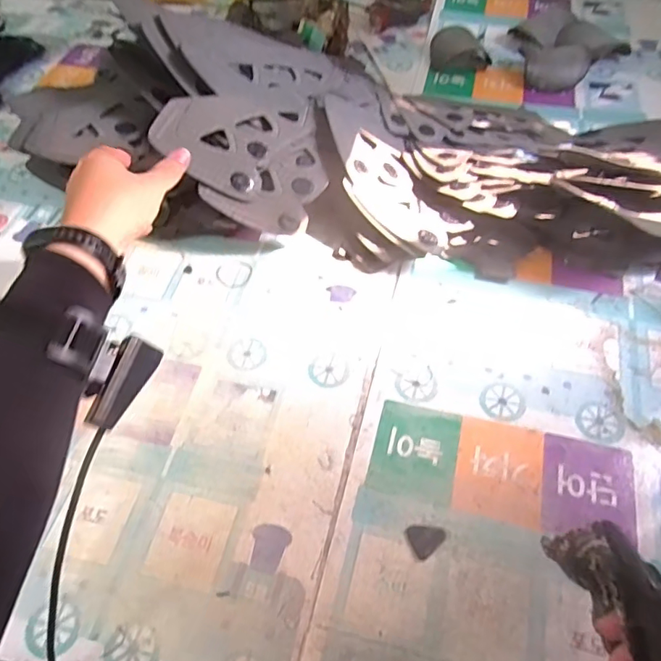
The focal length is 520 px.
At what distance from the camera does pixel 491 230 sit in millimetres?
584

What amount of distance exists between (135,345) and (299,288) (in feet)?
0.735

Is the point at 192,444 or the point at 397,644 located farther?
the point at 192,444

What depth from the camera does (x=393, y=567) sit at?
402mm

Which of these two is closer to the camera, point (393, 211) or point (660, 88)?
point (393, 211)

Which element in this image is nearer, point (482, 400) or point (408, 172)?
point (482, 400)

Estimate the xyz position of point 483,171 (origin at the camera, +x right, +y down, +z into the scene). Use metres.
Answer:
(0.173, -0.179, 0.585)

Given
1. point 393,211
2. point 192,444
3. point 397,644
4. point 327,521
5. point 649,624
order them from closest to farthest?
point 649,624
point 397,644
point 327,521
point 192,444
point 393,211

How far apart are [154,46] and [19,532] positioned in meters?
0.524

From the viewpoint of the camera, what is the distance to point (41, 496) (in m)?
0.315

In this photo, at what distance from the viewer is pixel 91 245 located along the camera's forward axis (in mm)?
354

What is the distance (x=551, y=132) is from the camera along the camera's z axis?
2.264ft

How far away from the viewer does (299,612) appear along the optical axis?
0.386 m

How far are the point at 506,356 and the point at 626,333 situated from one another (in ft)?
0.405

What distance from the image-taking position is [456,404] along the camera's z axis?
0.480 metres

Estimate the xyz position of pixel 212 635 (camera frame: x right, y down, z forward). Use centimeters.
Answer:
(-8.6, 22.4, 38.0)

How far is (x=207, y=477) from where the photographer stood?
449 mm

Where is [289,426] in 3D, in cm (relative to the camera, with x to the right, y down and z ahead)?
(-3.7, 8.8, 47.2)

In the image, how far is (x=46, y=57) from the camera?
2.950 ft

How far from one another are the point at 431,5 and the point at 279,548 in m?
0.962

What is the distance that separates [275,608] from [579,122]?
71.6 cm

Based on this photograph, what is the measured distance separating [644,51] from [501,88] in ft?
0.866

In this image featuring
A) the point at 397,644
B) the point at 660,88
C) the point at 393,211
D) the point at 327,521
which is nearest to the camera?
the point at 397,644
